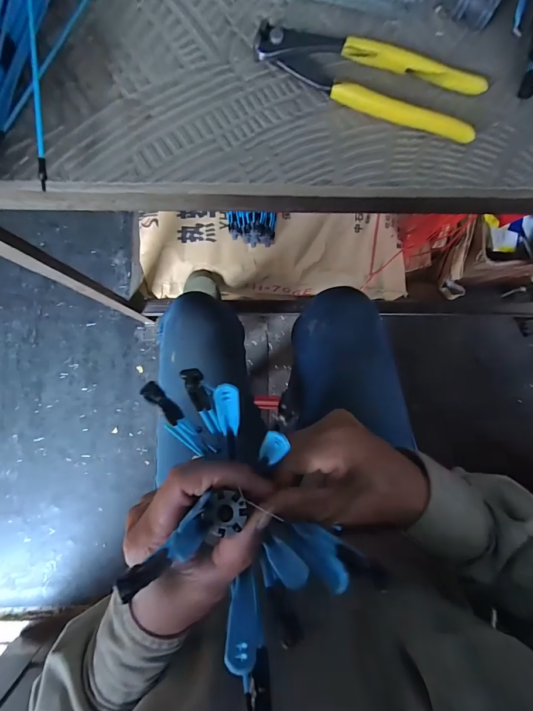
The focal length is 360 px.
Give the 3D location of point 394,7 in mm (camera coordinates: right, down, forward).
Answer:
(96, -261, 267)

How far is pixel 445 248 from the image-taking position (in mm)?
870

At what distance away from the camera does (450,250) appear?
86.4 cm

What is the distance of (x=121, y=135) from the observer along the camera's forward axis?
0.25 m

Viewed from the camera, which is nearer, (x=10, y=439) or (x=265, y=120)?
(x=265, y=120)

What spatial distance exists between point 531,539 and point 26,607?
118.0cm

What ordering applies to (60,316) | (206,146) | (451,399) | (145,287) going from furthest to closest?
(451,399) > (60,316) > (145,287) > (206,146)

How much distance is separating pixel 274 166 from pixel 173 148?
0.07 meters

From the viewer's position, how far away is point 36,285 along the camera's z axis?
3.179 ft

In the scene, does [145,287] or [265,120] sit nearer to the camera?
[265,120]

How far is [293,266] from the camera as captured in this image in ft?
2.75

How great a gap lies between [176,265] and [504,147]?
68.0 cm

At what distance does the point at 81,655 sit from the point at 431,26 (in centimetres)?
51.7

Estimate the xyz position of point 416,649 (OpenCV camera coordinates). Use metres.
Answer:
(0.076, 0.150, 0.181)

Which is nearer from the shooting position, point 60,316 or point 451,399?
point 60,316

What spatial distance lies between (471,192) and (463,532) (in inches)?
9.70

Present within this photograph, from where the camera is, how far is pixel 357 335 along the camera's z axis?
49.9cm

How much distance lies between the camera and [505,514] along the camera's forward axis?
0.824 ft

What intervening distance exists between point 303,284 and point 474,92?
1.984 feet

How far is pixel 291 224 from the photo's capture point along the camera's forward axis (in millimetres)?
811

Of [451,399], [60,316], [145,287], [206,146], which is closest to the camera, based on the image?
[206,146]

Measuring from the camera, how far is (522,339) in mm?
1007

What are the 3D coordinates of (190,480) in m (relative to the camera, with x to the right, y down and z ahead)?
(-0.041, 0.068, 0.193)
